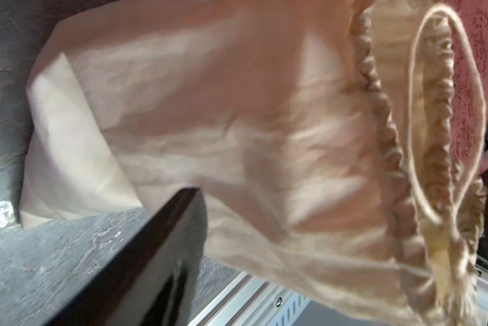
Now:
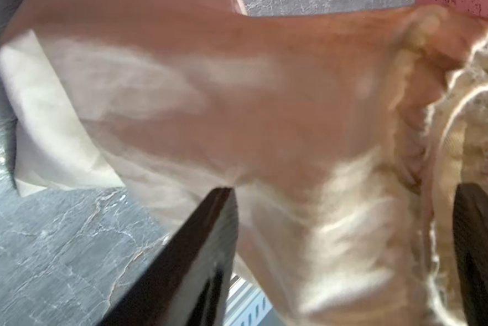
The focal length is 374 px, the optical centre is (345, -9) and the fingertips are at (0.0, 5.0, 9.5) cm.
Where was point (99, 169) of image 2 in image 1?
[110, 191]
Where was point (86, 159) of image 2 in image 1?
[98, 179]
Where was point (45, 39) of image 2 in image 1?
[72, 56]
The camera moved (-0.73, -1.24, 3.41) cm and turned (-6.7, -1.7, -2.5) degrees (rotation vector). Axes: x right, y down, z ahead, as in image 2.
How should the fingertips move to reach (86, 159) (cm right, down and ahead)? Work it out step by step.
Same point in image 1: (98, 179)
Lens distortion: small
Without the rotation = (98, 179) rotated by (6.7, 1.7, 2.5) degrees = (118, 114)
Shift in y = 114 − 159 = -45 px
Pixels from centre = 114 − (-9) = 123 px
Depth = (focal length × move down − pixels from centre × move ahead) / shift = (374 × (-1.24) − 123 × 3.41) / (-45) = (-463.76 − 419.43) / (-45) = -883.19 / (-45) = 19.6 cm
Right of the camera ≈ -13.6 cm
Down from the camera ≈ 8.2 cm
Offset = (right, down, depth) − fingertips = (-13.6, 8.2, 19.6) − (0.0, 5.0, 9.5) = (-13.6, 3.2, 10.1) cm
Would closing now pinch that exact spot? no
